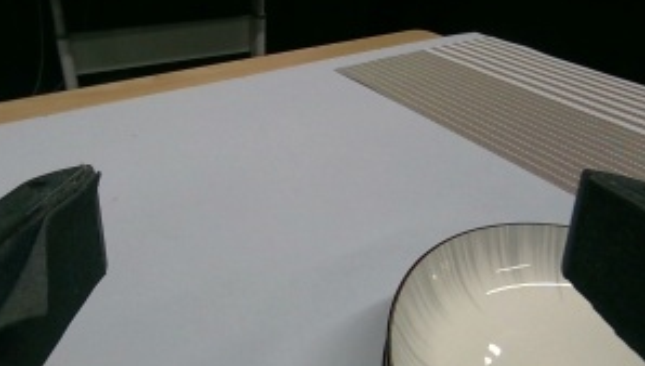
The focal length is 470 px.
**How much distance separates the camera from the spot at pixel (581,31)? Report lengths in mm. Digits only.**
876

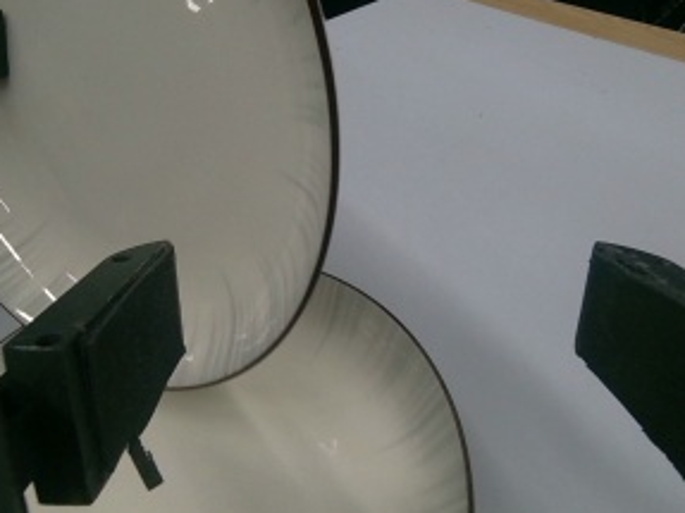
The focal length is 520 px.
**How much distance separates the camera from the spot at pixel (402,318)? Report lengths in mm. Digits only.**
230

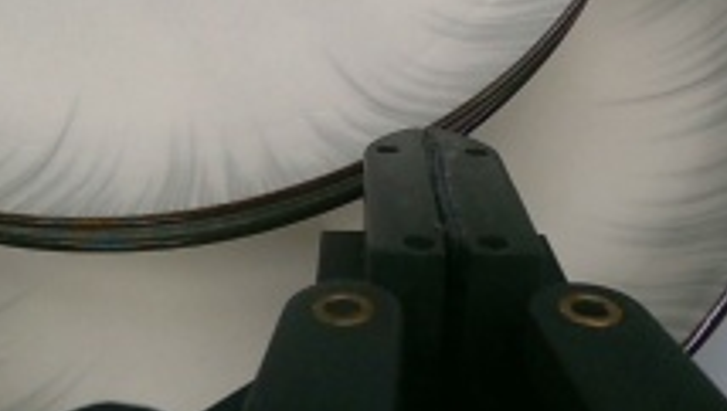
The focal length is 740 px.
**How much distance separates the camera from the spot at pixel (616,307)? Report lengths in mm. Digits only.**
72

